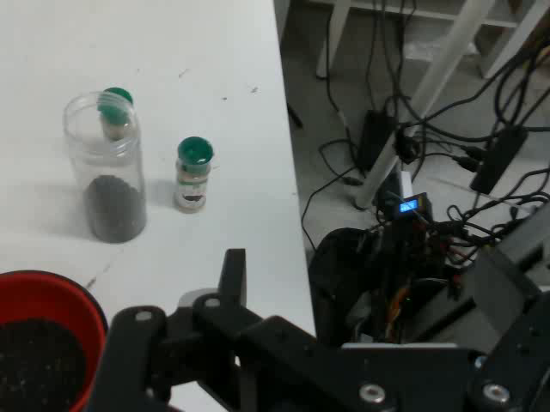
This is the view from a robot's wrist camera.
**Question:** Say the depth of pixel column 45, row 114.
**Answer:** 0.645 m

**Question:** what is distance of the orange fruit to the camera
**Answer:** Not in view

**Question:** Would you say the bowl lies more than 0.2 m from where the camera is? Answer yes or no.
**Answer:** Yes

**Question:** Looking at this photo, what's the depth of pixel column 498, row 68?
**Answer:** 1.582 m

